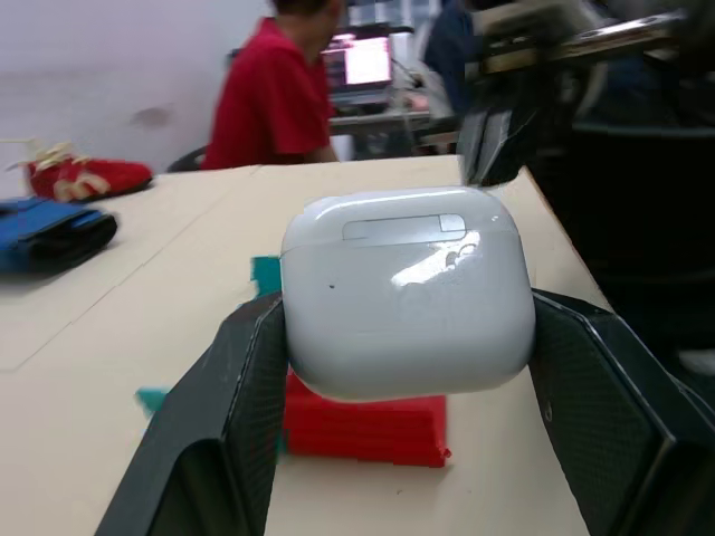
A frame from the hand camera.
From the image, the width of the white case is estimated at 5.1 centimeters.
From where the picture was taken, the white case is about 8.9 centimeters away.
